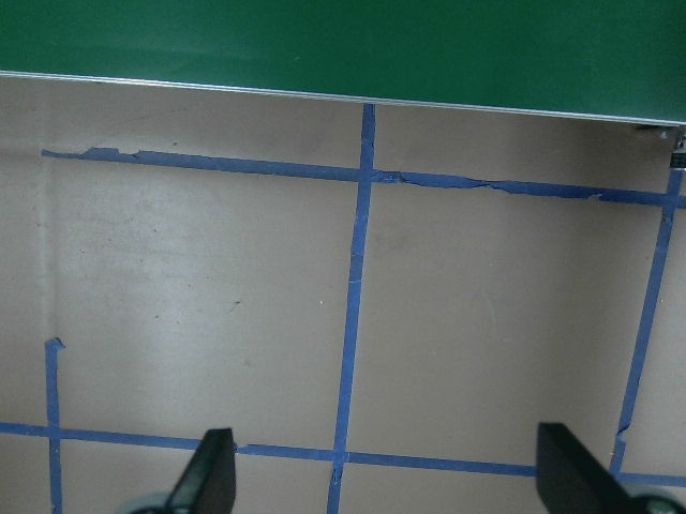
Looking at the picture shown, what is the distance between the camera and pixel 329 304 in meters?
0.408

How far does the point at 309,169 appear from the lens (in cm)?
38.8

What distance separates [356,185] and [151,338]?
0.213 meters

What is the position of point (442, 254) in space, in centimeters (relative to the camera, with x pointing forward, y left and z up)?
(40.0, -7.6, 0.2)

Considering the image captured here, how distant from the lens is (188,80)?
1.015 feet

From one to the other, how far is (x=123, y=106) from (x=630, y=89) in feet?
1.168

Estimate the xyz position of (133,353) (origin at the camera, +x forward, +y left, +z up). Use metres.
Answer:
(0.418, 0.180, -0.082)

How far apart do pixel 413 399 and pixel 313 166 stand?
213 millimetres

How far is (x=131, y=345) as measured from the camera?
16.39 inches

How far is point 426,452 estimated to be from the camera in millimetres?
432

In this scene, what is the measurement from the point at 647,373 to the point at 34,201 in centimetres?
52.3

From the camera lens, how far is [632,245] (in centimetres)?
39.7

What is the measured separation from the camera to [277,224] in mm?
396

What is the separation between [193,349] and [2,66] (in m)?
0.241

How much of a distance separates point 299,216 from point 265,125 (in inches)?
2.94

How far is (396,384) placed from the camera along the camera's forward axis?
421 mm

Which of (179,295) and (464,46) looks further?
(179,295)

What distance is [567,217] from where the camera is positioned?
0.393m

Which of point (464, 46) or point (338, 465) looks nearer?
point (464, 46)

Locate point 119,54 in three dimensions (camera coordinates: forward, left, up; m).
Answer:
(0.307, 0.141, 0.126)

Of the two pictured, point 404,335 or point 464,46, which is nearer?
point 464,46
